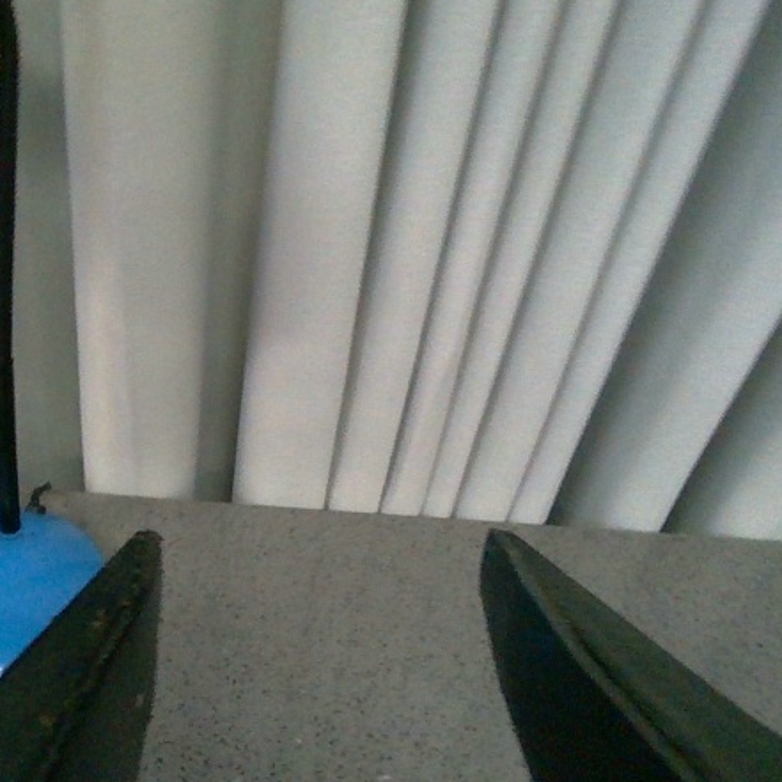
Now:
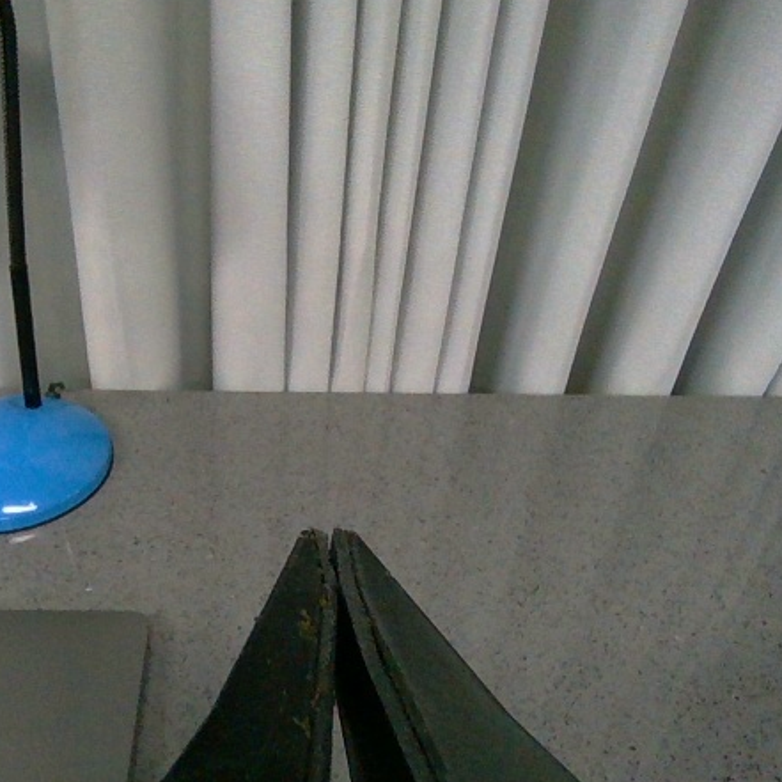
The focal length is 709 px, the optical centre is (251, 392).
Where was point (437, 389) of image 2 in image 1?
[510, 517]
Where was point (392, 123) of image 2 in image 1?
[508, 203]
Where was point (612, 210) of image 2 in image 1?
[765, 326]
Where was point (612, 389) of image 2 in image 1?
[715, 529]
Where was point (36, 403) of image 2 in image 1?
[13, 525]
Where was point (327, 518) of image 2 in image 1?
[391, 719]
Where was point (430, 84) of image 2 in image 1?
[565, 157]
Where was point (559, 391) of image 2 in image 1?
[655, 528]
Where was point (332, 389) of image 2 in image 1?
[383, 511]
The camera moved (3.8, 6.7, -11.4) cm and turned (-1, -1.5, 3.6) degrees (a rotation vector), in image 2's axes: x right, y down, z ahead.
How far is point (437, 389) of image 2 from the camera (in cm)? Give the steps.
Match in image 1: (510, 517)
Lens distortion: small
Without the rotation = (510, 517) rotated by (1, 1.5, -3.6) degrees = (538, 488)
Shift in x = 538 - 437 = 101 px
Pixels from centre = 538 - 251 = 287 px
Depth = (focal length * move right - pixels from centre * move ahead) / shift = (709 * 3.8 - 287 * (-11.4)) / 101 = (2694.2 - (-3271.8)) / 101 = 5966 / 101 = 59.1 cm
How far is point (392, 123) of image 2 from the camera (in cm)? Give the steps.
Match in image 1: (508, 203)
Lens distortion: small
Without the rotation = (508, 203) rotated by (1, 1.5, -3.6) degrees = (518, 171)
Shift in x = 518 - 392 = 126 px
Pixels from centre = 518 - 251 = 267 px
Depth = (focal length * move right - pixels from centre * move ahead) / shift = (709 * 3.8 - 267 * (-11.4)) / 126 = (2694.2 - (-3043.8)) / 126 = 5738 / 126 = 45.5 cm
